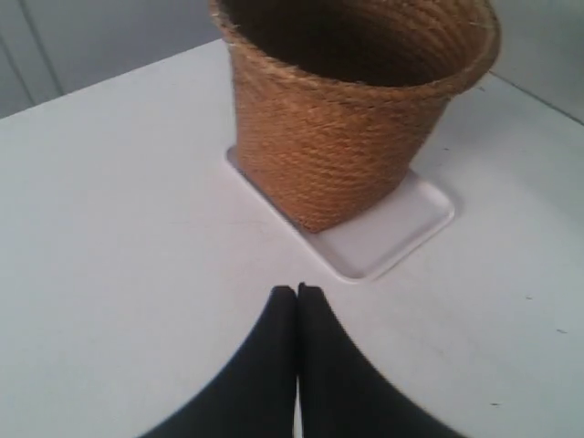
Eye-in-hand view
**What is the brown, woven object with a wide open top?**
A wicker basket

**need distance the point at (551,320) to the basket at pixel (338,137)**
Roughly 306 mm.

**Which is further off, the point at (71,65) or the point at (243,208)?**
The farther one is the point at (71,65).

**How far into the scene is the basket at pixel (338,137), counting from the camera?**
Estimated at 354 mm.

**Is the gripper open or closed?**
The gripper appears to be closed, as its two dark fingers meet with almost no gap between them.

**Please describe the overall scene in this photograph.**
A brown woven container stands on a flat, pale tray with rounded corners, which rests on a light-coloured surface. The dark tips of a gripper extend into view from the bottom edge, and much of the surface around them is bare.

